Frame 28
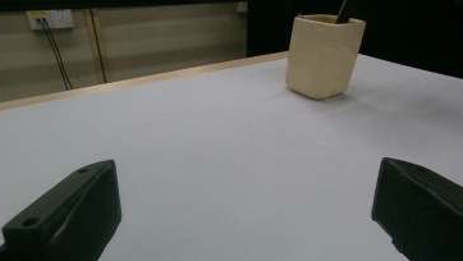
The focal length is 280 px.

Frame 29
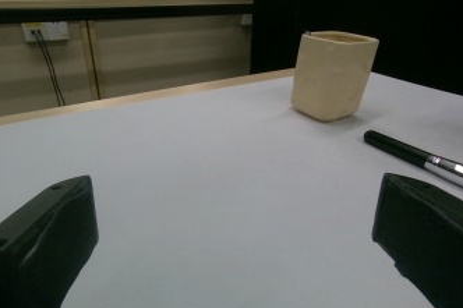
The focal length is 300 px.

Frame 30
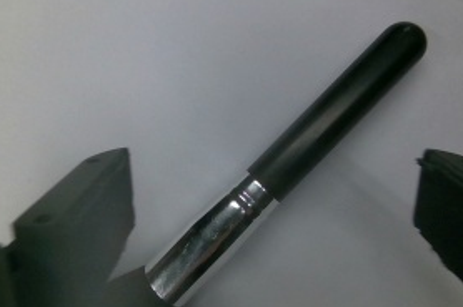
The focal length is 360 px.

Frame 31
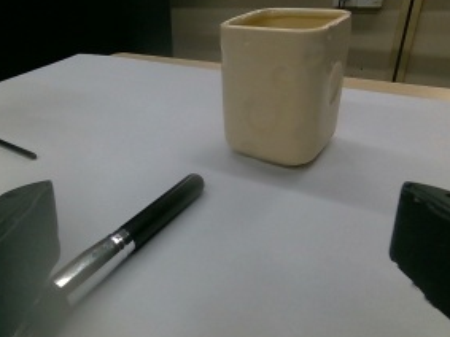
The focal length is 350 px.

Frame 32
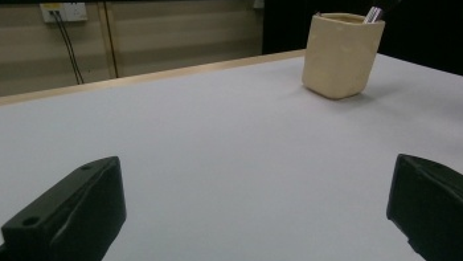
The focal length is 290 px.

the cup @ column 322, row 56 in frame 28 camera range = 383 mm
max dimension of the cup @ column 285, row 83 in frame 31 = 134 mm
